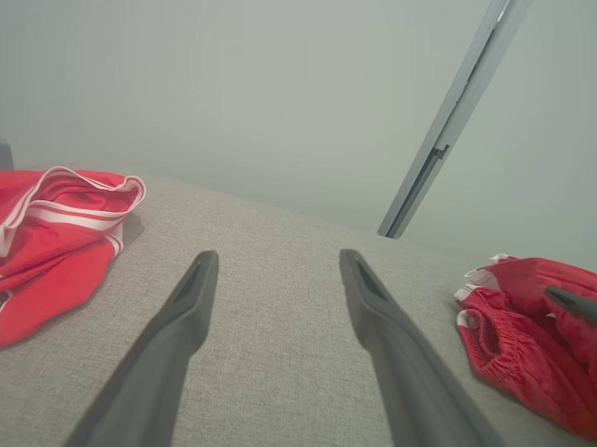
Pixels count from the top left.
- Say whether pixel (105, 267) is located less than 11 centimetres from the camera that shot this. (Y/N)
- N
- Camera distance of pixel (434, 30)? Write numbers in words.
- sixty-one centimetres
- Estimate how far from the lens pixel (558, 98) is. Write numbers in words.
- sixty-seven centimetres
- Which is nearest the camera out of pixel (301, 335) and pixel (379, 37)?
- pixel (301, 335)
